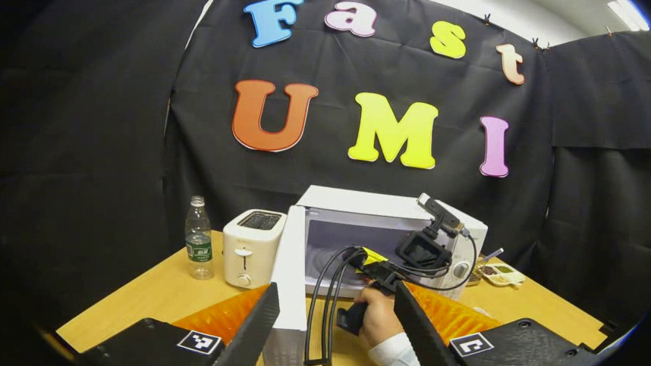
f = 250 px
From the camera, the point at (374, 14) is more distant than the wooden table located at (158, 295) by 16.4 inches.
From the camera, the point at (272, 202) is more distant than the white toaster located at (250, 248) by 15.2 inches.
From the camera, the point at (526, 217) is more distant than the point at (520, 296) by 14.3 inches.
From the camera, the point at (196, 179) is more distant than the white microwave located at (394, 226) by 14.7 inches.
